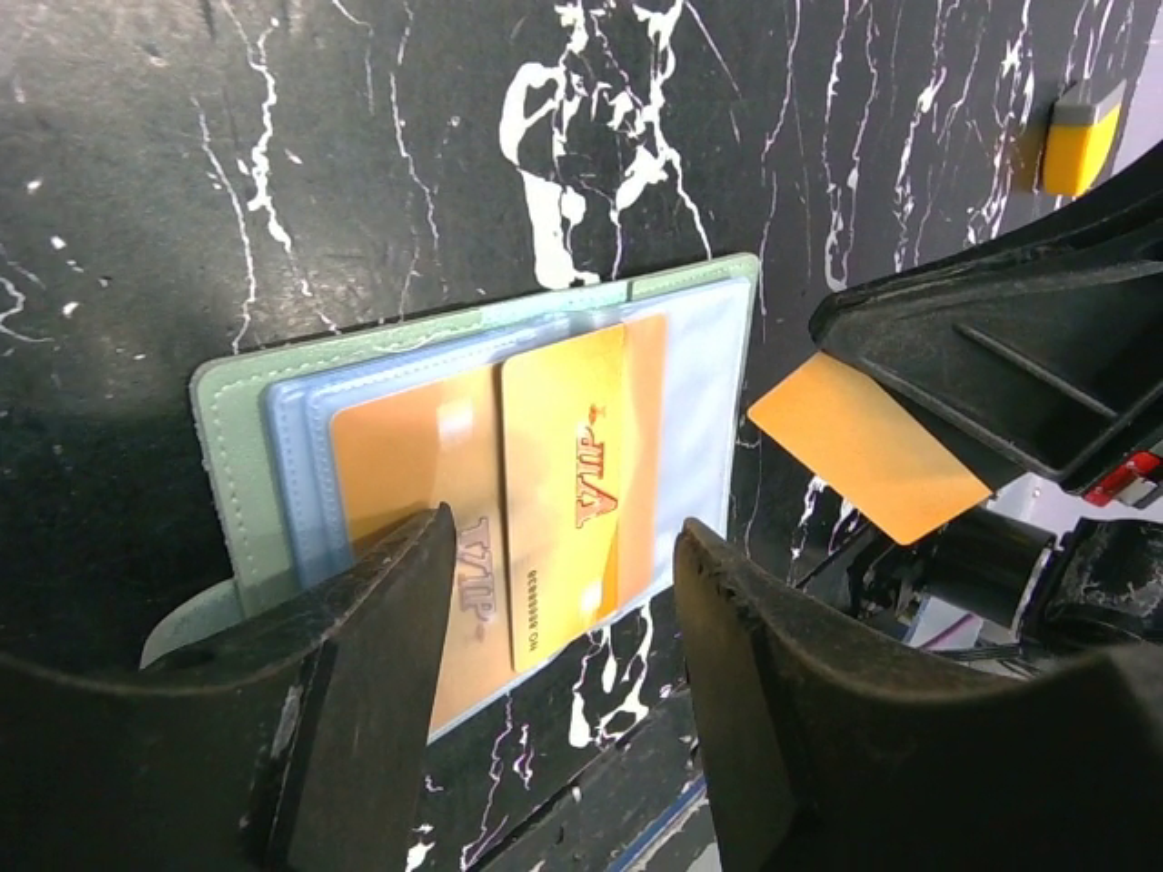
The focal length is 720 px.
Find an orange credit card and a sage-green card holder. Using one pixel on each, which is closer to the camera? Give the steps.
Orange credit card: at (864, 464), depth ~ 23.1 cm
Sage-green card holder: at (228, 409), depth ~ 12.2 cm
Comparison: 12.2 < 23.1
Closer to the camera: sage-green card holder
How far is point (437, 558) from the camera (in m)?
0.13
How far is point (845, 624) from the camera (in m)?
0.09
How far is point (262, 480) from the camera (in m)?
0.13
